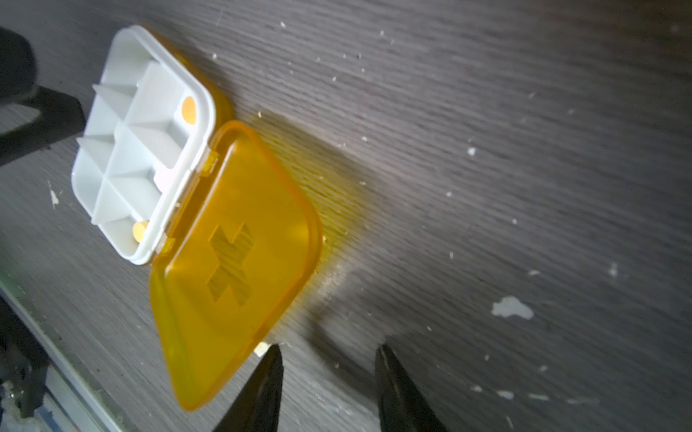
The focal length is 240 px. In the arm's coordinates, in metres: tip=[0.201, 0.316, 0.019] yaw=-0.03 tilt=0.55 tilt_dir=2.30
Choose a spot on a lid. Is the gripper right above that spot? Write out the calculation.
Lid: at (234, 264)
Spot straight below the gripper: (344, 346)
Error right in the image ≈ -0.045 m
Error up in the image ≈ 0.031 m
Image right, in the arm's axes = (cos(yaw), sin(yaw)) = (cos(-0.03), sin(-0.03)) = (1.000, -0.030)
Image up, in the arm's axes = (-sin(yaw), cos(yaw)) = (0.030, 1.000)
Move = error right * image right + error up * image up = -0.045 * (1.000, -0.030) + 0.031 * (0.030, 1.000) = (-0.044, 0.032) m
New position = tip + move = (0.201, 0.316) + (-0.044, 0.032) = (0.157, 0.348) m
Length of the move = sqrt((-0.044)^2 + 0.032^2) = 0.054 m
Lined up (within 0.02 m)? 0.054 >= 0.02, so no
